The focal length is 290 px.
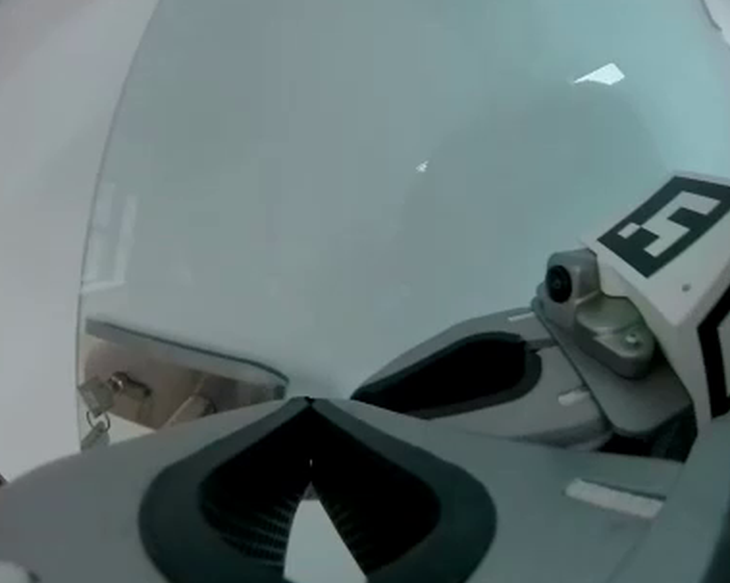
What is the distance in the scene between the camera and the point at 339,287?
175 millimetres

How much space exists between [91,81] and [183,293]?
0.640ft

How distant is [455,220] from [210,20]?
23.2 centimetres

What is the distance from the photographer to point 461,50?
16.3cm

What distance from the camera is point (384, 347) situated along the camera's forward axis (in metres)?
0.18

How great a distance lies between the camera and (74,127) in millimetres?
133

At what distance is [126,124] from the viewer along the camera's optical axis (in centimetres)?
14.5

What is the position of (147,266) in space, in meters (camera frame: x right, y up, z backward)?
(-0.145, 0.014, -0.161)

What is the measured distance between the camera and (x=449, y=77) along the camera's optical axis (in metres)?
0.17

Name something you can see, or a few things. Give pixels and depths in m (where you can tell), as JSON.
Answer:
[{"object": "frosted pane", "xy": [426, 120], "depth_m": 0.168}, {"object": "glass", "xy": [370, 120]}]

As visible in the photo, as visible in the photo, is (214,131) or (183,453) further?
(214,131)

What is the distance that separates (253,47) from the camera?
0.15m

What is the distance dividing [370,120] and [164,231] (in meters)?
0.15

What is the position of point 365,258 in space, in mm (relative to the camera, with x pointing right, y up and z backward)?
(0, 20, -175)

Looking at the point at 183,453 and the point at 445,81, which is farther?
the point at 445,81

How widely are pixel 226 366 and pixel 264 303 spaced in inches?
1.92

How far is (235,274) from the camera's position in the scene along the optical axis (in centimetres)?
16.8
